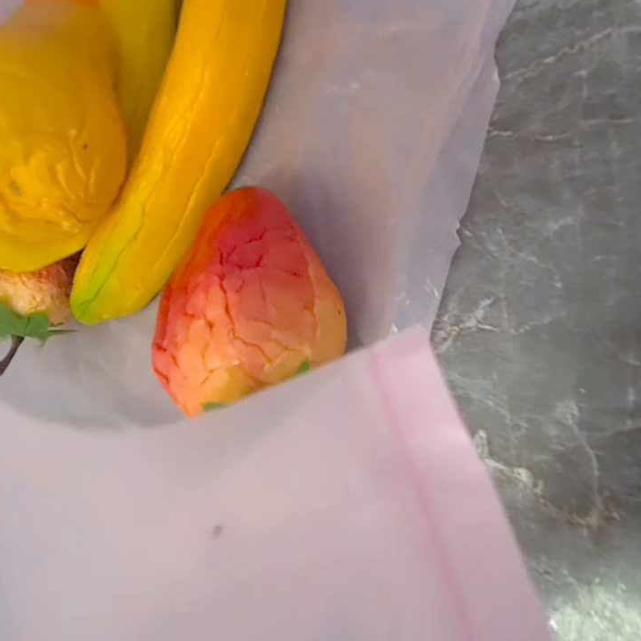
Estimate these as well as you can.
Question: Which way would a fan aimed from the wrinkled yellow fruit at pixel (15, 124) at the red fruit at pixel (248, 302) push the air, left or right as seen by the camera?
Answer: right

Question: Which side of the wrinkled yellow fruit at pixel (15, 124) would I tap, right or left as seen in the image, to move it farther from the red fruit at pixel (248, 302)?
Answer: right

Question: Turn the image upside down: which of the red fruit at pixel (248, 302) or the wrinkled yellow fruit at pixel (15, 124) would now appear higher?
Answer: the red fruit

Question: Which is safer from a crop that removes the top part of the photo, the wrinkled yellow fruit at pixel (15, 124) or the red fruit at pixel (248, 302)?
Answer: the red fruit

